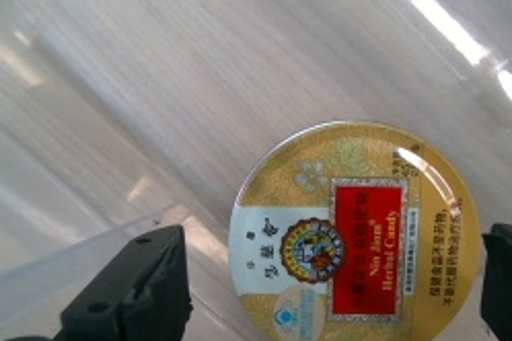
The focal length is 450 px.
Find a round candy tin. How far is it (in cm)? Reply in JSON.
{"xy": [356, 243], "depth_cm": 12.3}
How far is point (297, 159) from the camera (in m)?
0.120
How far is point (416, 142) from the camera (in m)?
0.119
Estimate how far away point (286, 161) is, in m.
0.120
